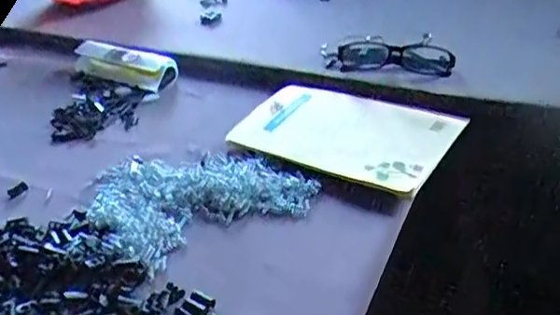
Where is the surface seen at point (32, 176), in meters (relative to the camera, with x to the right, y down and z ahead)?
(-0.258, 0.020, 0.582)

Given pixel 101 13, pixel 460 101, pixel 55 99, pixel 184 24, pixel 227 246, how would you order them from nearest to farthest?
1. pixel 227 246
2. pixel 460 101
3. pixel 55 99
4. pixel 184 24
5. pixel 101 13

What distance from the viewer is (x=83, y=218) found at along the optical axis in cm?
50.3

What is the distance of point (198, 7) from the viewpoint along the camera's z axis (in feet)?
3.049

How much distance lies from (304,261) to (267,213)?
2.72 inches

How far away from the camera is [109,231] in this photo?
1.569ft

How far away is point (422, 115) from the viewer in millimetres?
581

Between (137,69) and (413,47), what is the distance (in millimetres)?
351

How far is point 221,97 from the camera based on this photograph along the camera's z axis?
0.650 metres

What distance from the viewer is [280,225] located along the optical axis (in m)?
0.483

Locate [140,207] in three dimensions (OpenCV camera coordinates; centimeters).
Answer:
(-12.5, 4.5, 50.0)

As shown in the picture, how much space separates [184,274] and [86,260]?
0.084 meters

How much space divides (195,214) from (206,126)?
0.144 meters

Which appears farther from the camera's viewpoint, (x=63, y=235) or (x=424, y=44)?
(x=424, y=44)

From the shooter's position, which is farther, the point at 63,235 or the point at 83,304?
the point at 63,235

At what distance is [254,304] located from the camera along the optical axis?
41.4 centimetres

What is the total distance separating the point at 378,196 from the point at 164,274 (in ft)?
0.633

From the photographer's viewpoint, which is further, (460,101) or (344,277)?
(460,101)

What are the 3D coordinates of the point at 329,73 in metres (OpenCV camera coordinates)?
(0.062, -0.104, 0.688)

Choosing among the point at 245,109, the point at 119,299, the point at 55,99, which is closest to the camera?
the point at 119,299

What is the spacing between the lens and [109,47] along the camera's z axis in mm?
761

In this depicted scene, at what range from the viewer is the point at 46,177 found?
1.898 ft

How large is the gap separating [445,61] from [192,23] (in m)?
0.434
